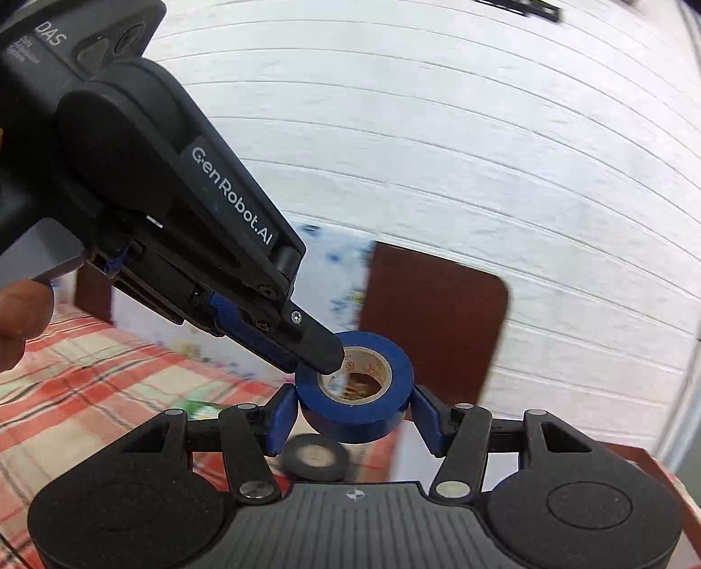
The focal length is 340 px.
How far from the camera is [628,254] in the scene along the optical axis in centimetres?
40.2

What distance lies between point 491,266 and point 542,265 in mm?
82

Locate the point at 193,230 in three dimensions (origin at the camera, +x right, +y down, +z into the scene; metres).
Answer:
(-0.039, -0.014, 0.075)

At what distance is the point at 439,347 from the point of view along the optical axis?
0.44m

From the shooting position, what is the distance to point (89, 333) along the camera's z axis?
44.4 cm

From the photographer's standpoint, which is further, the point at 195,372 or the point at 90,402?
the point at 195,372

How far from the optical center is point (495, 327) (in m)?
0.43

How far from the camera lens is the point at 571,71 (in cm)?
39.0

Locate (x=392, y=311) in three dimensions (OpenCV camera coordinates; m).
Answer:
(0.056, 0.036, 0.450)

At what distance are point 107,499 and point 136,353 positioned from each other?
0.49m

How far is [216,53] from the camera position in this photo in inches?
19.00

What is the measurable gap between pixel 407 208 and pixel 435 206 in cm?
4.0

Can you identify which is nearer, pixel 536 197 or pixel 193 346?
pixel 536 197

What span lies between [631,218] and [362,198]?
1.458 feet

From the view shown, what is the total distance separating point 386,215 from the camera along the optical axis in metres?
0.46

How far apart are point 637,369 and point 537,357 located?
22.4 cm

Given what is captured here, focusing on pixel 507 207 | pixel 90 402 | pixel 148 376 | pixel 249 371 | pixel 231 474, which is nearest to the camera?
pixel 231 474

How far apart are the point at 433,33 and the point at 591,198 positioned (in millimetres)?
366

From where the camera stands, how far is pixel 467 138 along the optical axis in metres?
0.43

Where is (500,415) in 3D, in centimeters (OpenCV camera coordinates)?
(23.5, 20.2, 45.6)

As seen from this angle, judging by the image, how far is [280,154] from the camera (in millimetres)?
479

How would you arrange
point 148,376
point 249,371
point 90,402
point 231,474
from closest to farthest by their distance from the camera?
point 231,474
point 90,402
point 148,376
point 249,371

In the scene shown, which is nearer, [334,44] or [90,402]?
[90,402]
